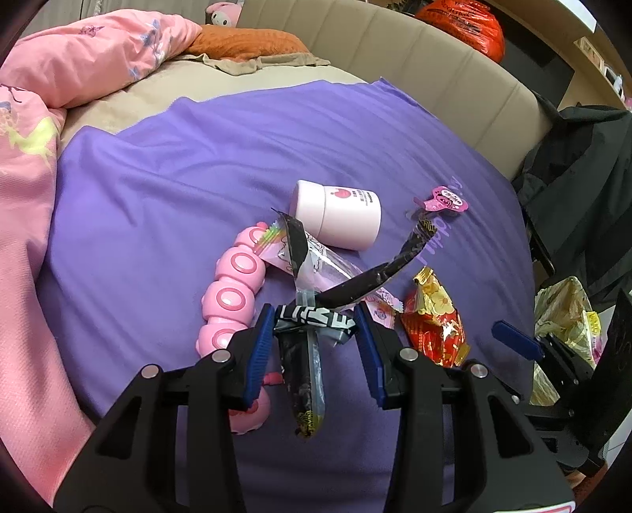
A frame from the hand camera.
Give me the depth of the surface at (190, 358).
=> 11.8 centimeters
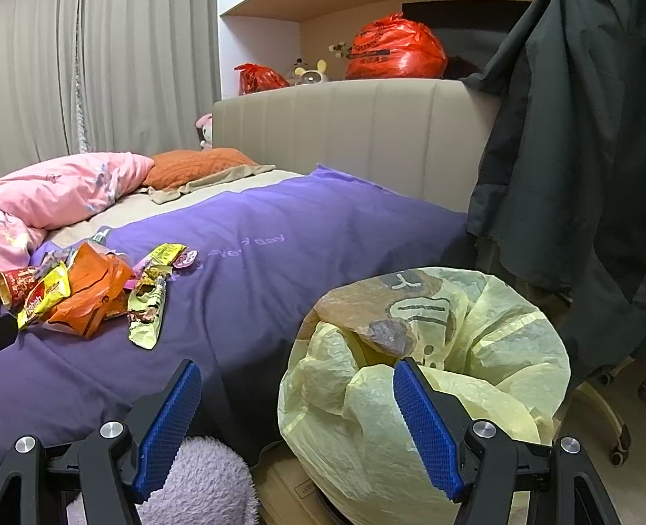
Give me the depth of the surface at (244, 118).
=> 136.2 centimeters
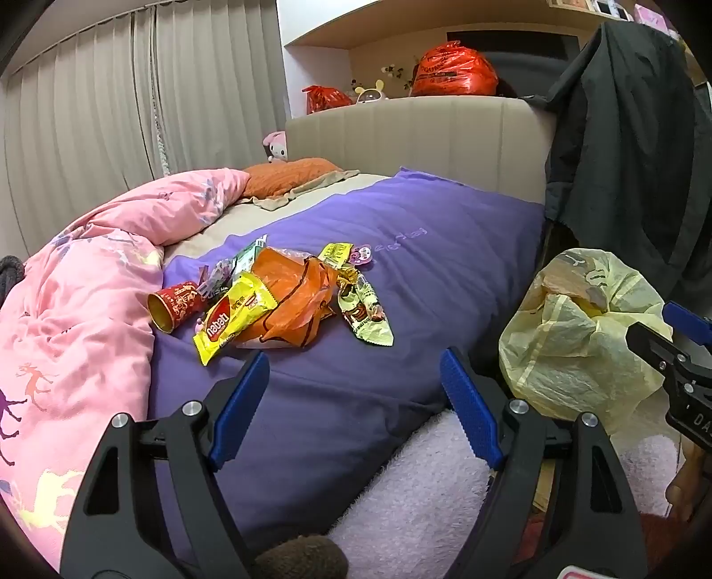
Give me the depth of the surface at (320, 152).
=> 132.1 centimeters
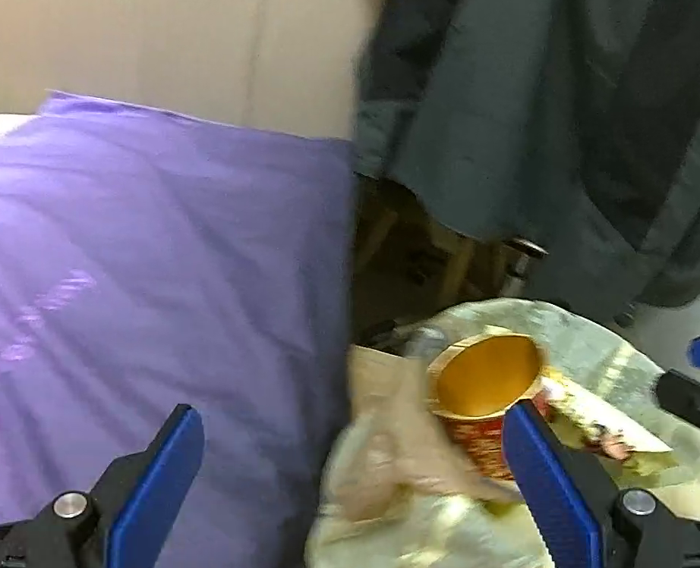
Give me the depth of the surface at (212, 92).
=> 69.1 centimeters
